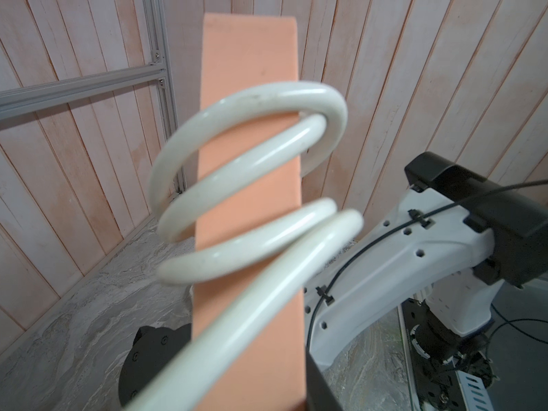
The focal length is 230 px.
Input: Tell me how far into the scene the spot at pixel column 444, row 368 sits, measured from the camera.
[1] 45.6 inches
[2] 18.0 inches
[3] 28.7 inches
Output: [2] 18.0 inches
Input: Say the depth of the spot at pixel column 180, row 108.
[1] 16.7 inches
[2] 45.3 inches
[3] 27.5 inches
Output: [3] 27.5 inches
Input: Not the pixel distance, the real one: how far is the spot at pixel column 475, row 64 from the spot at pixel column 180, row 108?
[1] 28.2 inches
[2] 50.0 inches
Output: [1] 28.2 inches
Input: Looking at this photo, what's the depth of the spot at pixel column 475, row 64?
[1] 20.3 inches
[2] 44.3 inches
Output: [1] 20.3 inches
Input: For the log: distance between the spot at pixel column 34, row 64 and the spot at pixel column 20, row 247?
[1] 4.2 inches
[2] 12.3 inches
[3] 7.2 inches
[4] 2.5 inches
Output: [2] 12.3 inches
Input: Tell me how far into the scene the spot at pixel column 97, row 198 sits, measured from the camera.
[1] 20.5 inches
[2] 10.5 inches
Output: [1] 20.5 inches
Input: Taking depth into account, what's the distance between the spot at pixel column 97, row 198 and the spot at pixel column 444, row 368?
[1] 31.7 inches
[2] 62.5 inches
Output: [1] 31.7 inches
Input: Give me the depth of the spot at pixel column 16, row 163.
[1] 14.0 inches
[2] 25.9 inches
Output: [1] 14.0 inches
